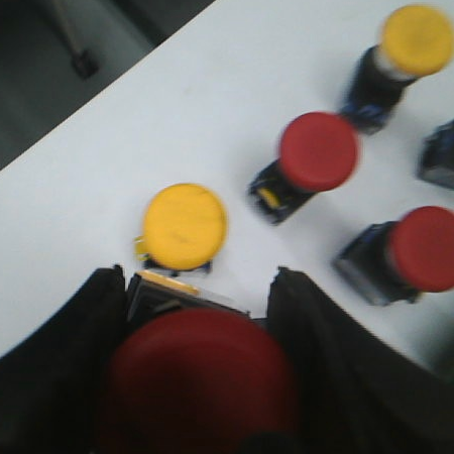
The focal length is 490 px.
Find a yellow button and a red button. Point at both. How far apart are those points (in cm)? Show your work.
Yellow button: pixel (184, 222), depth ≈ 21.5 cm
Red button: pixel (319, 143), depth ≈ 22.6 cm
Offset in the image plane ≈ 7.1 cm
Depth offset = 22.6 - 21.5 = 1.1 cm
Distance = √(offset in the image plane² + depth offset²) = √(7.1² + 1.1²) = 7.2 cm
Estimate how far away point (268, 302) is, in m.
0.136
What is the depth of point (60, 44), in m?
1.142
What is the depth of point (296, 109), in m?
0.314
